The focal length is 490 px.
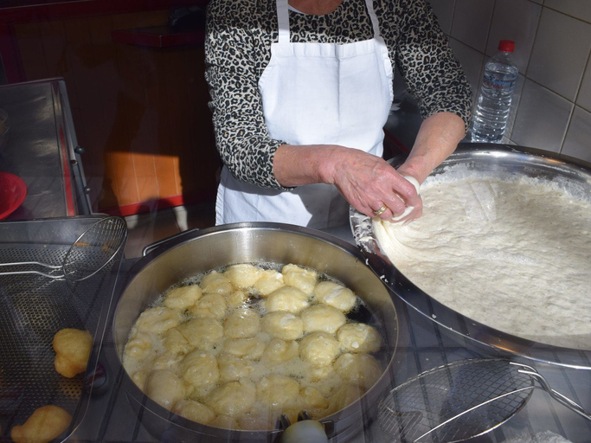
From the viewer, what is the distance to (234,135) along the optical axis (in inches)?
48.6

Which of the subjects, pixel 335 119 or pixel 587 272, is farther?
pixel 335 119

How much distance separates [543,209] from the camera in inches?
50.6

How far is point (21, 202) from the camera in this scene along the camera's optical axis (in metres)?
1.19

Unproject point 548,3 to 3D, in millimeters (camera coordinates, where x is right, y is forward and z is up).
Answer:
(757, 1478, 652)

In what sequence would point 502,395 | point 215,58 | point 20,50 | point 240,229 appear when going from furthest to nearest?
point 20,50 > point 215,58 > point 240,229 > point 502,395

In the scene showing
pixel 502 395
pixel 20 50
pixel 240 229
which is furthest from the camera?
pixel 20 50

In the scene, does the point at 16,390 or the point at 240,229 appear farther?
the point at 240,229

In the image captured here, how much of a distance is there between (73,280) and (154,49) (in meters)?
2.16

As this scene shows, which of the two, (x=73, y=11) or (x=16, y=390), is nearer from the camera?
(x=16, y=390)

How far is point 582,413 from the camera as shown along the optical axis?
69 cm

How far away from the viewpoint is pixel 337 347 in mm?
934

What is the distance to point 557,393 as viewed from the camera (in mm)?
707

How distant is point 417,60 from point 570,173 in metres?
0.54

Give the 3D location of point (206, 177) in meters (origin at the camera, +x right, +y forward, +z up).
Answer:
(-0.59, 3.22, 0.29)

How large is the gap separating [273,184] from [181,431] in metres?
0.67

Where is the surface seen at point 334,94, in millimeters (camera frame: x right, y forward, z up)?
(114, 1432, 371)

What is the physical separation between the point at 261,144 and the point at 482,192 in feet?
2.04

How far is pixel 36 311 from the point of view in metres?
0.84

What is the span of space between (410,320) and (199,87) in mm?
2370

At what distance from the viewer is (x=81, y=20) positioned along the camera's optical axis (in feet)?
8.44

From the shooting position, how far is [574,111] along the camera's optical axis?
144 centimetres

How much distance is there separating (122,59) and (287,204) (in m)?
1.78
